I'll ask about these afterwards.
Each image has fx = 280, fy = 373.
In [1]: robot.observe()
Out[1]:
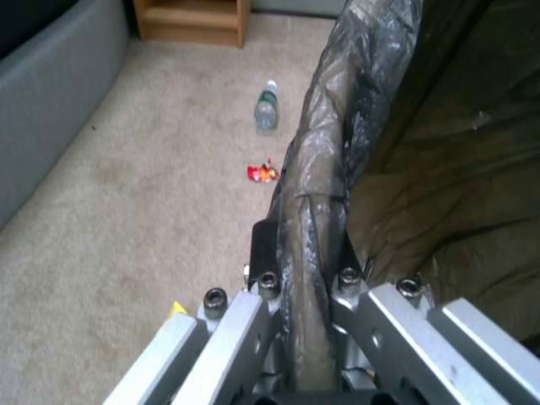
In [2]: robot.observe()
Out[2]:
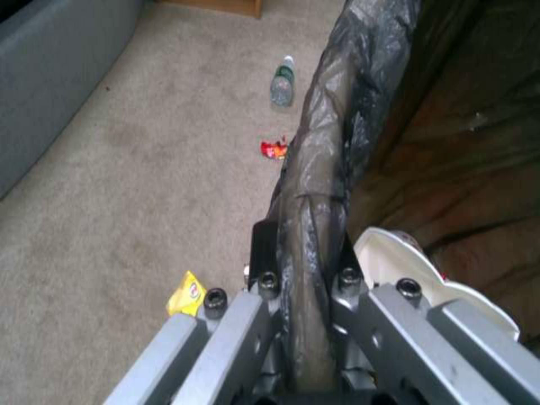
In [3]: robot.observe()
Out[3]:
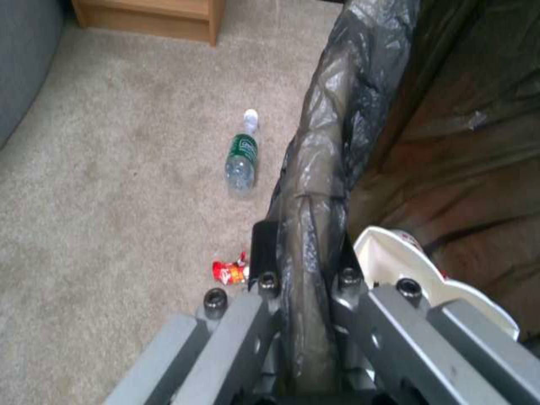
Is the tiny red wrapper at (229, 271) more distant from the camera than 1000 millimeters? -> No.
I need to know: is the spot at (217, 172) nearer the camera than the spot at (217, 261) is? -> No.
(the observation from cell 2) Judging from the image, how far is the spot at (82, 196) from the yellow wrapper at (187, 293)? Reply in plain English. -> They're about 311 millimeters apart.
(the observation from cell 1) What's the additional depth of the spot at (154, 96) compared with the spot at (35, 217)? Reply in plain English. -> 310 millimeters more distance.
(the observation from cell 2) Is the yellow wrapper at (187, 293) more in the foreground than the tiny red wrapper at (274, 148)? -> Yes.
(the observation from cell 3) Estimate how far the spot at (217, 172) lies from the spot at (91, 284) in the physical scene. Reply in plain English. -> Around 296 millimeters, point to point.
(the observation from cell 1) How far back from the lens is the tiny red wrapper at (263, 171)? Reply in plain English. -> The depth is 727 millimeters.
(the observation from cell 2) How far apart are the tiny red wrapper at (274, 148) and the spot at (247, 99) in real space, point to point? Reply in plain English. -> Approximately 195 millimeters.
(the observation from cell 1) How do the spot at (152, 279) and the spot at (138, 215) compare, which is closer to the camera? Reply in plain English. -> The closer one is the spot at (152, 279).
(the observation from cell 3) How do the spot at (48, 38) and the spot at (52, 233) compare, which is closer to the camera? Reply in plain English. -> The spot at (52, 233) is nearer.
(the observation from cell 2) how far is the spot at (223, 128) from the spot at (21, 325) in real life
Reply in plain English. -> It's about 516 millimeters.
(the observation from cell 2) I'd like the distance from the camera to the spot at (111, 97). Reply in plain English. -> It's about 757 millimeters away.
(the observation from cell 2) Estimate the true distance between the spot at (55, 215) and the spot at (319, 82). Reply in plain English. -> Roughly 623 millimeters.
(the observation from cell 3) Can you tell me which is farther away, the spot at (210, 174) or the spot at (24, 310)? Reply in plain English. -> The farther one is the spot at (210, 174).
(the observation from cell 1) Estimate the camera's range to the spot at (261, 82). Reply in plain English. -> Close to 1006 millimeters.
